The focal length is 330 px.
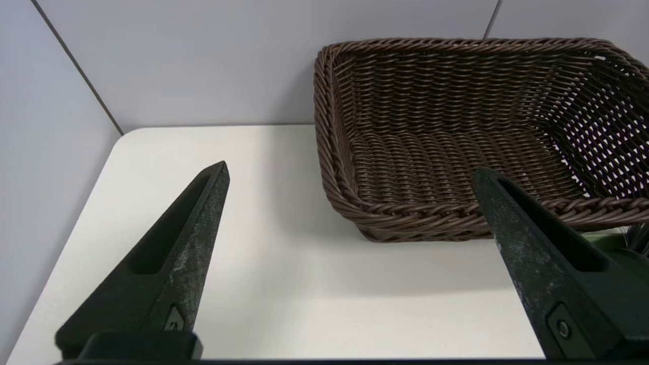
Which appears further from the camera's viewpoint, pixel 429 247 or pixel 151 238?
pixel 429 247

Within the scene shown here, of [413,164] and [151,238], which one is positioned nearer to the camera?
[151,238]

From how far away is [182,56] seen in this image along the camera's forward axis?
327 millimetres

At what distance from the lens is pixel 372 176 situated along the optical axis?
1.089ft

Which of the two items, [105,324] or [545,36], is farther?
[545,36]

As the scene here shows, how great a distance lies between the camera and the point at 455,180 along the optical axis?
0.331 meters

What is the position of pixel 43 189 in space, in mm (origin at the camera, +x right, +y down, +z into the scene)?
(-246, 6, 284)

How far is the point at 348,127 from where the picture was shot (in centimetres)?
35.7

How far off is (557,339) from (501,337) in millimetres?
210

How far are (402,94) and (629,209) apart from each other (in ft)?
0.681

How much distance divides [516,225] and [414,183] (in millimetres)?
237

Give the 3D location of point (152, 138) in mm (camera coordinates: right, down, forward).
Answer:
(-201, -51, 384)

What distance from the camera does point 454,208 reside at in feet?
0.685

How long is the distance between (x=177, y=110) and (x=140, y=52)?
0.074m

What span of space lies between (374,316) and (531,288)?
0.193m

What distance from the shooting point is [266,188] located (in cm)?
34.1

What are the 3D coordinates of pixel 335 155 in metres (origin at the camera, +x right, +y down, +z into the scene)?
(0.008, -0.019, 0.234)

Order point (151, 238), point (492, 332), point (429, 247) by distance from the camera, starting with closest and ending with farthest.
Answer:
point (151, 238) → point (492, 332) → point (429, 247)

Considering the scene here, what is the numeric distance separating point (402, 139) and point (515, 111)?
0.130 m

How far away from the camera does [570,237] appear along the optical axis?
8.3cm

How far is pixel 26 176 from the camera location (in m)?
0.269

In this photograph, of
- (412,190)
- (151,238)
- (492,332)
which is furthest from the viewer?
(412,190)

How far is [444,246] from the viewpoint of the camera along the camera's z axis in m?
0.300
